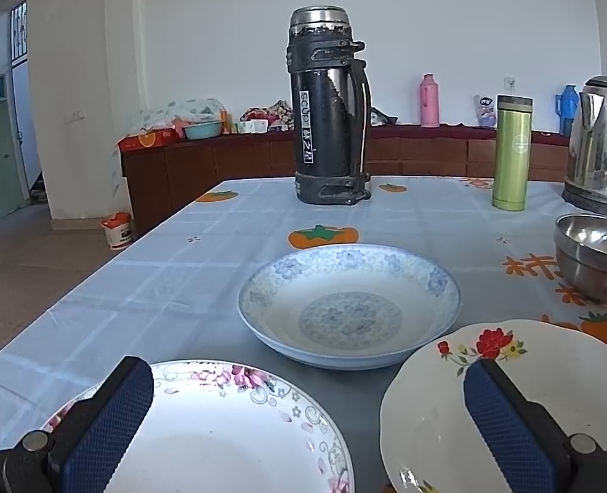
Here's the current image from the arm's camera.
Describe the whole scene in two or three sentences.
A table with a pale cloth printed with orange fruit holds two floral plates, a blue-and-white dish, a metal bowl, a tall black flask, a green bottle and a shiny metal vessel. Behind it, a long brown cabinet along a white wall is topped with assorted items, including a pink bottle and a blue jug. Two dark gripper fingers show at the bottom of the view.
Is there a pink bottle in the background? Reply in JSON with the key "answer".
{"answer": "yes"}
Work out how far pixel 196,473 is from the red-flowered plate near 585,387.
241 millimeters or so.
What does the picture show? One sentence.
A gripper reaches over a cloth-covered table set with patterned dishes, flasks and metal ware in a white-walled room.
